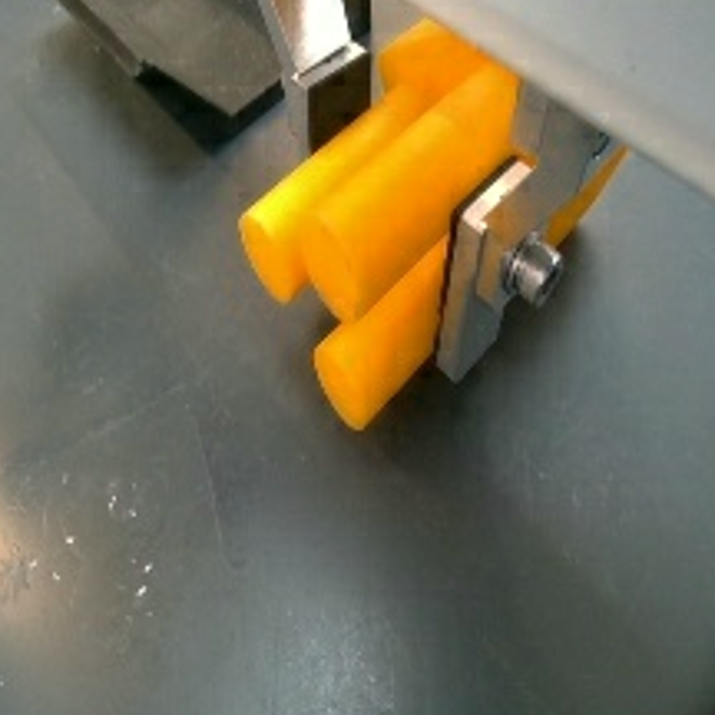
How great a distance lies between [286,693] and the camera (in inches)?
4.62

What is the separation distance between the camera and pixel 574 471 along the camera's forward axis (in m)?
0.136

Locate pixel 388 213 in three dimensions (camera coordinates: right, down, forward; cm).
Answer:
(0.7, -2.3, 11.1)

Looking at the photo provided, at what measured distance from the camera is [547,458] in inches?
5.43

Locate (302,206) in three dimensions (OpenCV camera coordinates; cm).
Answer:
(-1.3, -2.7, 12.6)

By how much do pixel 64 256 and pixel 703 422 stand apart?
21.0 cm

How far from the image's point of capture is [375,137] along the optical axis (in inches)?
5.39

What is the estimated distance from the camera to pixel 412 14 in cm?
23.9

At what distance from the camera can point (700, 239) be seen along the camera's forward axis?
167 millimetres

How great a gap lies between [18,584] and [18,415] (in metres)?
0.042

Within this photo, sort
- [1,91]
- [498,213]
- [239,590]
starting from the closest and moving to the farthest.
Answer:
[498,213] → [239,590] → [1,91]

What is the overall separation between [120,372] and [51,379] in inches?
0.89

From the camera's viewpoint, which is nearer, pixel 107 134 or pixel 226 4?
pixel 107 134

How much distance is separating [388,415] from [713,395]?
0.090 m

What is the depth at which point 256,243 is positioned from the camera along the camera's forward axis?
0.129m

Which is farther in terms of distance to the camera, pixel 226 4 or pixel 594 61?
pixel 226 4

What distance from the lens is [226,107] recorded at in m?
0.207

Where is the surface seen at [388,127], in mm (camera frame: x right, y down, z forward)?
(8, -46, 139)

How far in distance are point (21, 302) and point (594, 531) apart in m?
0.189

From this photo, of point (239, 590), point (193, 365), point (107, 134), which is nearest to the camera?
point (239, 590)

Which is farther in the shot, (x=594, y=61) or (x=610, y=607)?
(x=610, y=607)

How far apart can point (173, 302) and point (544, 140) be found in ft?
0.406

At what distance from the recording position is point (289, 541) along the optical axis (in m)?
0.134
